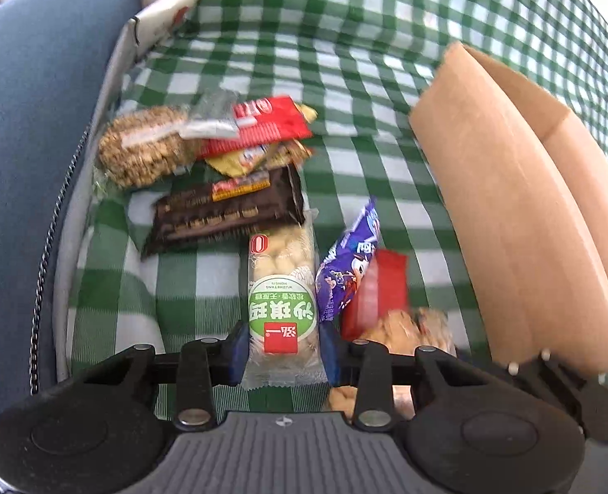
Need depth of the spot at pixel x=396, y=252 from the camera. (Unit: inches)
10.0 in.
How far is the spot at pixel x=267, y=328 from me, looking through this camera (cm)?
13.9 cm.
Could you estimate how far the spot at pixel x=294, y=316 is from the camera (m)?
0.143 m.
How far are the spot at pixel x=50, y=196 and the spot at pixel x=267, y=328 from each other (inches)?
6.7 in.
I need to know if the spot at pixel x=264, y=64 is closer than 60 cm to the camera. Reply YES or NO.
YES.
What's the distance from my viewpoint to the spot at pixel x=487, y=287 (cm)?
23.8 cm.
